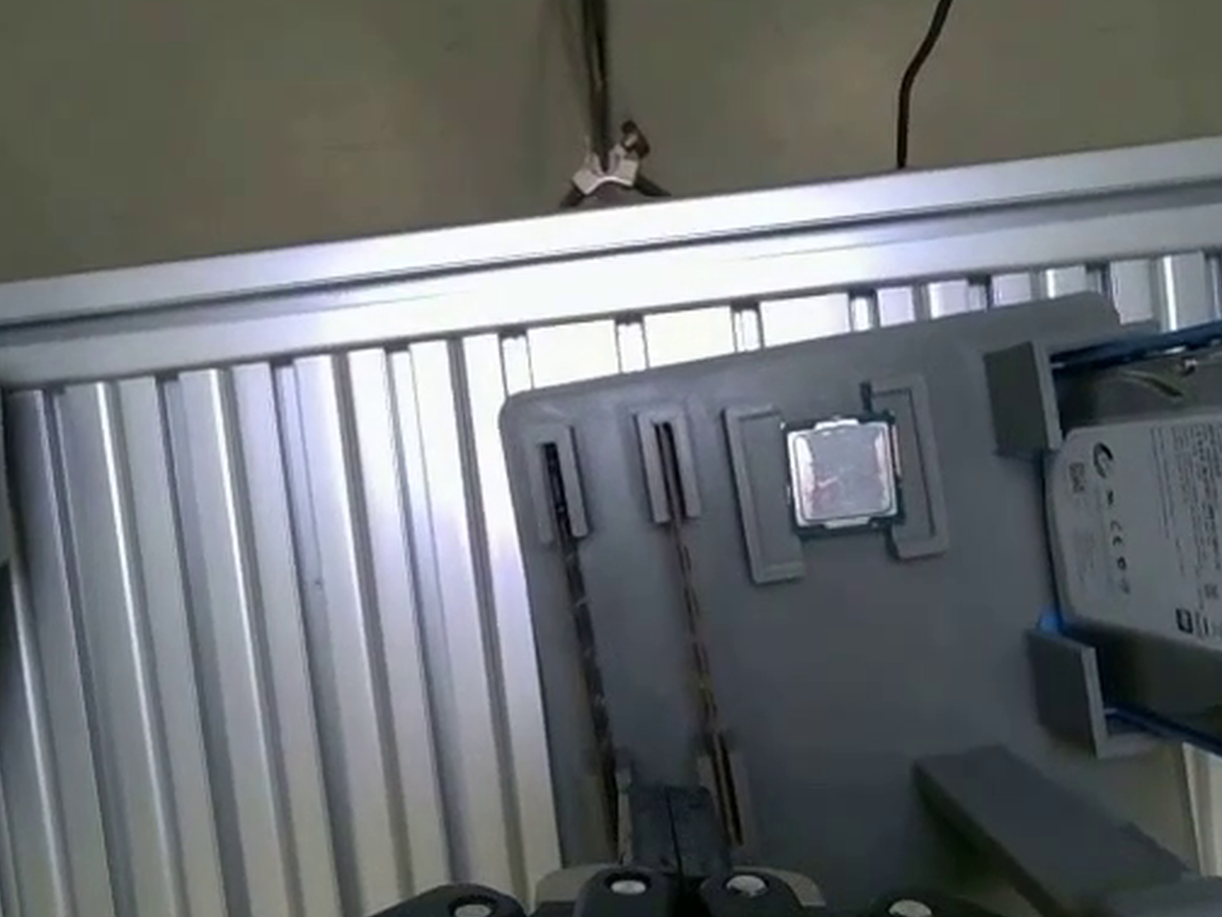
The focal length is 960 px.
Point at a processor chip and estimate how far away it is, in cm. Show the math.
Position in the image: (840, 469)
Endpoints: (838, 418), (850, 526)
Size in pixels = sqrt((850 - 838)^2 + (526 - 418)^2) = 109 px
True size: about 3.5 cm
Distance = focal length * true size / size in pixels = 960 * 3.5 / 109 = 30.8 cm
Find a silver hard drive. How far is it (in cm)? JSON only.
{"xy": [1198, 520], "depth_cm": 23.3}
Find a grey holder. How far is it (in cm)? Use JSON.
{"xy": [835, 678], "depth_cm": 31.9}
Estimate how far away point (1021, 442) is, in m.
0.297
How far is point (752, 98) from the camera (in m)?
1.042
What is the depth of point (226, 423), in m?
0.325
